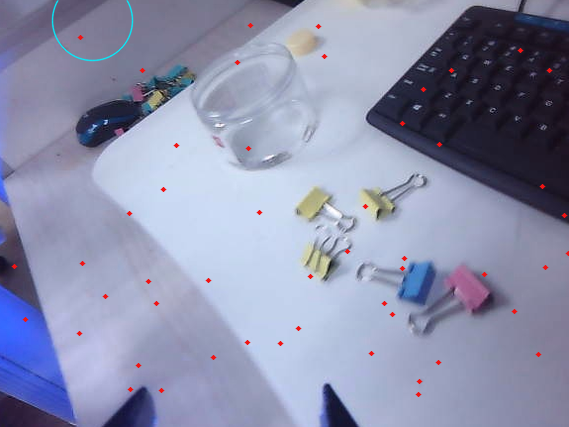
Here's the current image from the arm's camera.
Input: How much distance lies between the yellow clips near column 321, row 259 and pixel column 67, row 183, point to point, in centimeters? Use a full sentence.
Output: As the crow flies, the yellow clips near column 321, row 259 to pixel column 67, row 183 is 45.5 cm.
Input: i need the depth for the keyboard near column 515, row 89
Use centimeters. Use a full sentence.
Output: Along the camera's viewing axis, the keyboard near column 515, row 89 is 32.5 cm out.
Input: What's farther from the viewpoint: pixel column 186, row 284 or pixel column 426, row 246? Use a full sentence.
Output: As for pixel column 186, row 284 and pixel column 426, row 246, the farther away is pixel column 186, row 284.
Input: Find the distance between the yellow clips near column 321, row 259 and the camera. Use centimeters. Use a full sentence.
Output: The photo places the yellow clips near column 321, row 259 at a depth of 32.1 cm.
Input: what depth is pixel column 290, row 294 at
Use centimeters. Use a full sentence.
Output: By my estimate, pixel column 290, row 294 is 31.5 cm from the camera.
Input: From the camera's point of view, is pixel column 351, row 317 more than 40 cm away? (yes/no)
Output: no
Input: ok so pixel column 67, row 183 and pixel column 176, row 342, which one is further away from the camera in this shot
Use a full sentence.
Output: Of pixel column 67, row 183 and pixel column 176, row 342, the one with the larger depth is pixel column 67, row 183.
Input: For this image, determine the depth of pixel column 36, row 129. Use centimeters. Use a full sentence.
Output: From the lens, pixel column 36, row 129 is about 69.4 cm away.
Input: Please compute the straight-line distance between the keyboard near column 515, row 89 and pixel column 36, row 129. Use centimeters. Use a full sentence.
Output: The distance of the keyboard near column 515, row 89 from pixel column 36, row 129 is about 66.1 cm.
